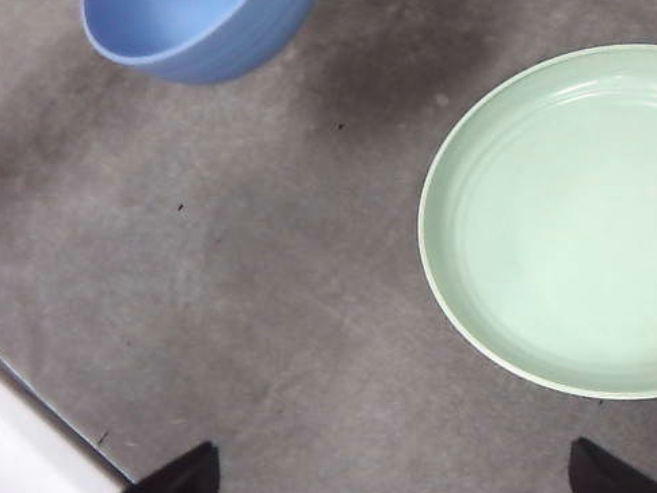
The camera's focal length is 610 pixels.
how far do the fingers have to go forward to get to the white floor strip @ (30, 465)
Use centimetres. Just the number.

21.2

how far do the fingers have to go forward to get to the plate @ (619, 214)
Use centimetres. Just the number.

22.4

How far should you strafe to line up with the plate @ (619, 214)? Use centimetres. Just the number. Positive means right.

+12.2

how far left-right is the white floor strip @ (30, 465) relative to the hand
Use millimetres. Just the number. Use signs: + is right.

-222

